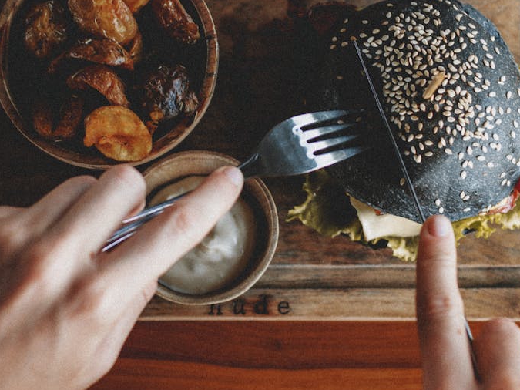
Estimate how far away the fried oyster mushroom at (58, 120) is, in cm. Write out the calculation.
Edge pixels: (32, 117), (83, 117)
Actual size ≈ 2.6 cm
Size in the image = 83 - 32 = 51 px
Focal length ≈ 1240 px
Distance = focal length × actual size / size in the image = 1240 × 2.6 / 51 = 63.2 cm
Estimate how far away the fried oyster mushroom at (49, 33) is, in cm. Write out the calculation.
Edge pixels: (47, 0), (47, 58)
Actual size ≈ 3.0 cm
Size in the image = 58 - 0 = 58 px
Distance = focal length × actual size / size in the image = 1240 × 3.0 / 58 = 64.1 cm
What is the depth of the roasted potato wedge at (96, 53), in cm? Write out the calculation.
Edge pixels: (50, 62), (134, 58)
Actual size ≈ 4.3 cm
Size in the image = √((134 - 50)² + (62 - 58)²) = 84 px
Distance = focal length × actual size / size in the image = 1240 × 4.3 / 84 = 63.5 cm
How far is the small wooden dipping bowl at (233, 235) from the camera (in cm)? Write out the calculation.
Edge pixels: (211, 151), (211, 304)
Actual size ≈ 8.1 cm
Size in the image = 304 - 151 = 153 px
Distance = focal length × actual size / size in the image = 1240 × 8.1 / 153 = 65.6 cm
